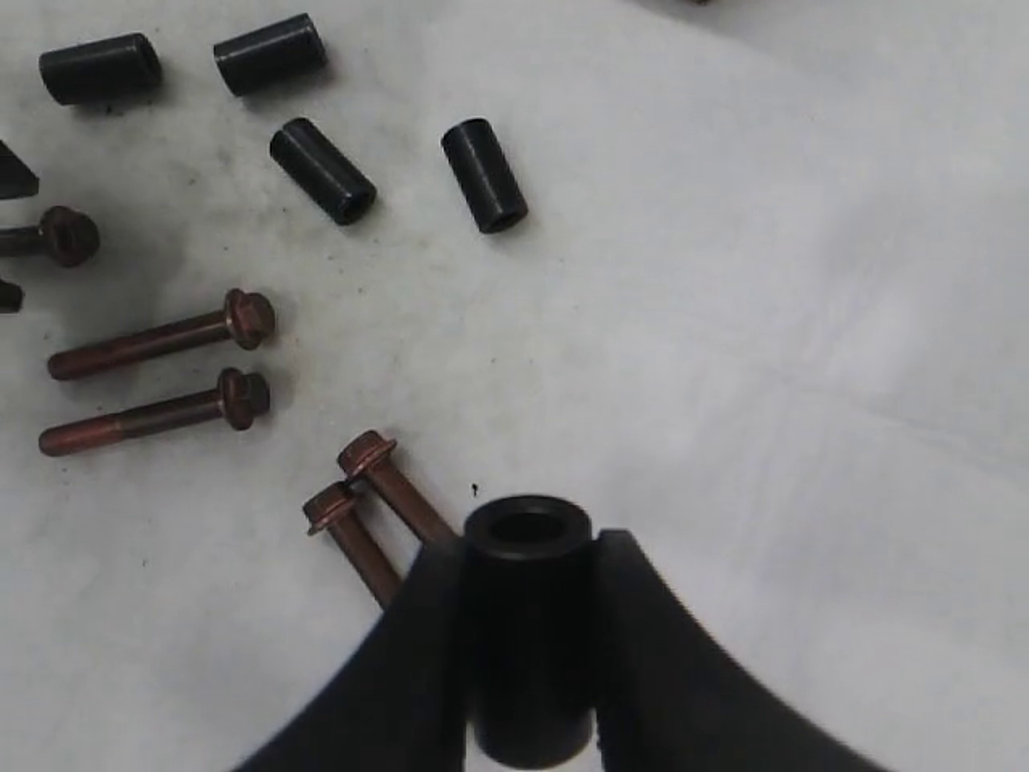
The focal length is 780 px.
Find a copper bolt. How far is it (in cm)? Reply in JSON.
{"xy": [241, 398], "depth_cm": 24.5}
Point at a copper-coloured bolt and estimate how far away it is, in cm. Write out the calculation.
Location: (245, 320)
Endpoints: (84, 346), (274, 314)
Size in the image = sqrt((274 - 84)**2 + (346 - 314)**2) = 193 px
True size ~ 6.4 cm
Distance from the camera = focal length * true size / size in the image = 780 * 6.4 / 193 = 25.9 cm
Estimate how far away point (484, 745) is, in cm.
10.9
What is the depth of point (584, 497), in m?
0.249
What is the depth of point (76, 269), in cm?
26.6
